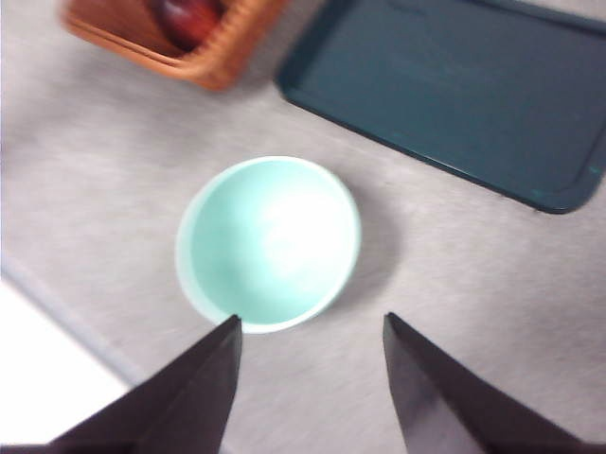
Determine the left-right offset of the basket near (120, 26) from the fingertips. left 194 mm
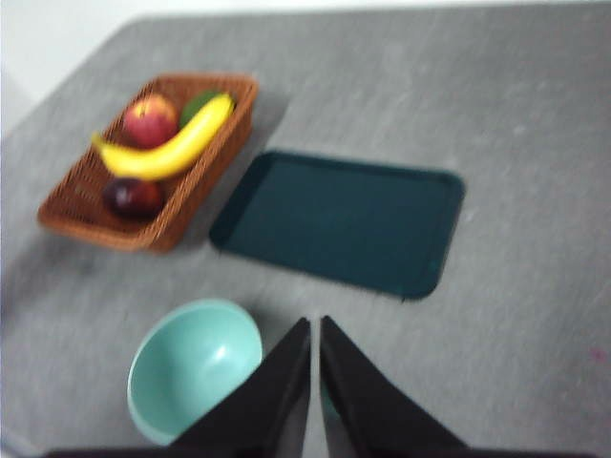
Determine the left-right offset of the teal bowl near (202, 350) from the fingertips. left 106 mm
